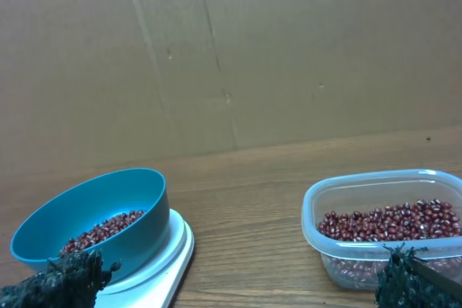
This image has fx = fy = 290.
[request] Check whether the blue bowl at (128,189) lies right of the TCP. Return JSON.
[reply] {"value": false}
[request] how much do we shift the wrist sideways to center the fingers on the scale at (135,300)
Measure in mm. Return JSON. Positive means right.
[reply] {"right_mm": -116}
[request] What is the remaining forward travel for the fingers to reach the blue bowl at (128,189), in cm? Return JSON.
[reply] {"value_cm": 28.1}
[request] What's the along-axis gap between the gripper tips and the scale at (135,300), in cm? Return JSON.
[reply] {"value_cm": 14.1}
